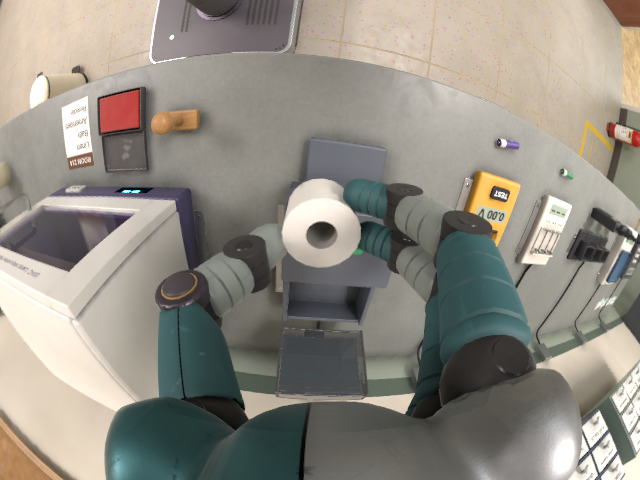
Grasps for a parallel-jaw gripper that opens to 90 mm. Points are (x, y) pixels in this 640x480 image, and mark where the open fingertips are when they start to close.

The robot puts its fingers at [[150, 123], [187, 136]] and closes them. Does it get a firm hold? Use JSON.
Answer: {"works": true}

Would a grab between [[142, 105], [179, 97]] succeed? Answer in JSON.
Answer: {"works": false, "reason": "misses"}

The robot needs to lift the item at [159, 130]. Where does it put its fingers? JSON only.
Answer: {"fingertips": [[168, 104], [171, 140]]}

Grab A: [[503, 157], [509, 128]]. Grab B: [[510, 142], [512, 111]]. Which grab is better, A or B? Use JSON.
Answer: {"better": "A", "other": "finger_hits_object"}

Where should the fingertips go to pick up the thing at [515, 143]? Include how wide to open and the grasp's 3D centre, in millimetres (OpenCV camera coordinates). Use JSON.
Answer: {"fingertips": [[505, 153], [507, 133]], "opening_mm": 36, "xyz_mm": [324, -168, 317]}

